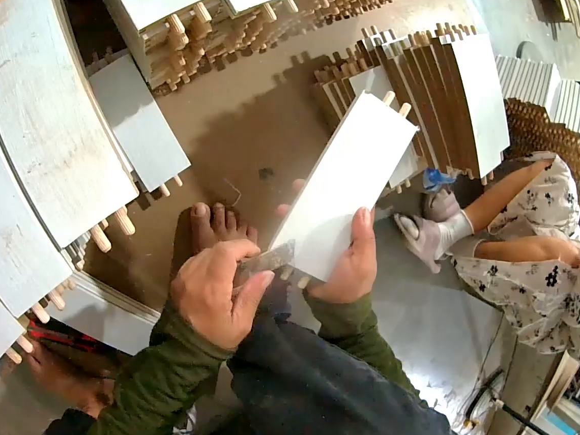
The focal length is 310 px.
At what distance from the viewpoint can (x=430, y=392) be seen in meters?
1.152

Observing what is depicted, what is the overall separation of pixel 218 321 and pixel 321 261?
109 mm

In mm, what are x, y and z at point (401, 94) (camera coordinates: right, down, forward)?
(161, -183, 413)

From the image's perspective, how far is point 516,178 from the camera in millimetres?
610

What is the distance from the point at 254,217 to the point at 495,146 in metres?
0.375

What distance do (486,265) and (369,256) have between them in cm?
54.7

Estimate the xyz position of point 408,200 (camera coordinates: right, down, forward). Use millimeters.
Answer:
(297, -47, 749)

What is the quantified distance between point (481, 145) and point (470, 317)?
1.079m

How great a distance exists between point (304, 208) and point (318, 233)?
1.03 inches

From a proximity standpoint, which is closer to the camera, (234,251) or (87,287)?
(234,251)

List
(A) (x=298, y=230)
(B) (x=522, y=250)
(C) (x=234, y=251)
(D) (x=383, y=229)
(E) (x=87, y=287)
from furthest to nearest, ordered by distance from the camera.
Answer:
(D) (x=383, y=229) → (B) (x=522, y=250) → (E) (x=87, y=287) → (A) (x=298, y=230) → (C) (x=234, y=251)

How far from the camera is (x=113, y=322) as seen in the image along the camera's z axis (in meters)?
0.366

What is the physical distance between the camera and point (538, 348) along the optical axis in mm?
655

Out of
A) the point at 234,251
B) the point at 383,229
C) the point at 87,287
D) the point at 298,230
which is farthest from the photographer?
the point at 383,229

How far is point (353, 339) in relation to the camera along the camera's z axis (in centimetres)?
27.7

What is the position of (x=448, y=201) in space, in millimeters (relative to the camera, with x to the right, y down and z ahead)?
(423, -50, 764)

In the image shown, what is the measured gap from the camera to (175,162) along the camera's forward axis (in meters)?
0.373

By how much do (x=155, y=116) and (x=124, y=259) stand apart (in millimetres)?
204

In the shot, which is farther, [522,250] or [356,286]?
[522,250]

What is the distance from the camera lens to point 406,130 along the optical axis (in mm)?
277

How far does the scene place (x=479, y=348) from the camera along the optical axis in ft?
4.169

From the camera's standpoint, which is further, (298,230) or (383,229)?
(383,229)

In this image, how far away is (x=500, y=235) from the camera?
700 millimetres
